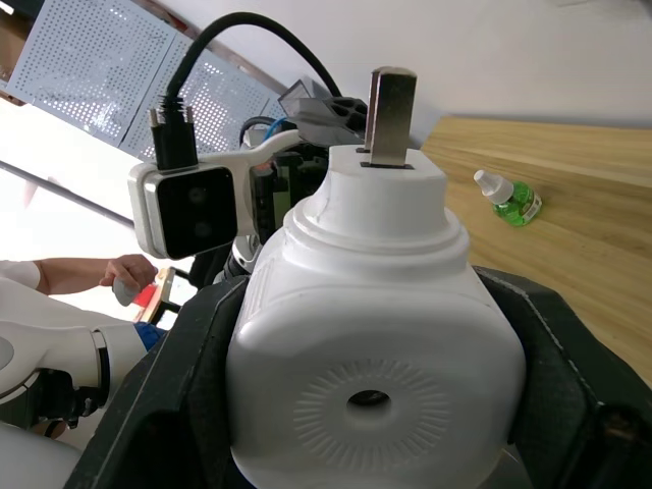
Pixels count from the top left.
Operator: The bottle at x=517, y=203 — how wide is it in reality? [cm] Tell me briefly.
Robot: For the bottle at x=517, y=203, the width is 4 cm.
